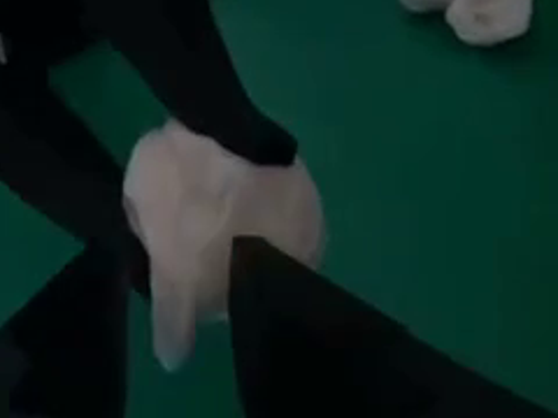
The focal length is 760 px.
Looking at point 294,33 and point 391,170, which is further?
point 294,33

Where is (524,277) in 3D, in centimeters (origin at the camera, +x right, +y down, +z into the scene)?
(8.3, 2.3, 28.8)

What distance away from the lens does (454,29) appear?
0.365 m

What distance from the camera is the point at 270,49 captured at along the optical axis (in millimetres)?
420

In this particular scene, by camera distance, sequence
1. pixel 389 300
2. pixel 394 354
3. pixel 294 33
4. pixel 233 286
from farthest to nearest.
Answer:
1. pixel 294 33
2. pixel 389 300
3. pixel 233 286
4. pixel 394 354

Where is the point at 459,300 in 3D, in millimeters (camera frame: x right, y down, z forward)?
(62, 32, 290)

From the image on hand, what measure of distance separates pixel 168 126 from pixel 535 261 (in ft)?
0.658

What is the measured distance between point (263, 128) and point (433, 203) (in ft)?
0.685

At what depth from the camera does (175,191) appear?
0.118 meters

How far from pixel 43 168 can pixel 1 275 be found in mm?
273

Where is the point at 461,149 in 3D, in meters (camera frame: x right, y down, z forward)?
(0.073, -0.025, 0.332)

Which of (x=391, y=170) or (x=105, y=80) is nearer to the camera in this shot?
(x=391, y=170)

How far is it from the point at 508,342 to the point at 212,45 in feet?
0.606

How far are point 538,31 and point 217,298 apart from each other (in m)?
0.287

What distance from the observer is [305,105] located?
1.250ft

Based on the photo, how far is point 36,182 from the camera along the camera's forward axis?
0.129 m

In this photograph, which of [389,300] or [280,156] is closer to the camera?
[280,156]

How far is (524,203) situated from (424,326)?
0.062 m

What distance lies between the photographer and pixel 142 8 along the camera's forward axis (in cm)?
12.2

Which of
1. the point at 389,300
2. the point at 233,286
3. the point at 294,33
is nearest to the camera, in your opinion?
the point at 233,286

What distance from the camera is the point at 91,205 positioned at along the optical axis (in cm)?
12.7

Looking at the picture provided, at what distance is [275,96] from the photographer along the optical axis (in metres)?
0.392

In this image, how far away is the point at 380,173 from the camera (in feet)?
1.112
